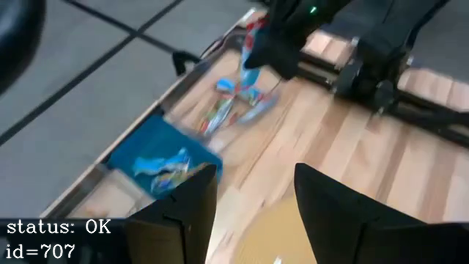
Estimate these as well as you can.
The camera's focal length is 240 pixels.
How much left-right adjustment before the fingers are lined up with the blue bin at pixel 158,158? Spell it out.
Left: seventeen centimetres.
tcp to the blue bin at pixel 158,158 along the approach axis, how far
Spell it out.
Thirty-five centimetres.
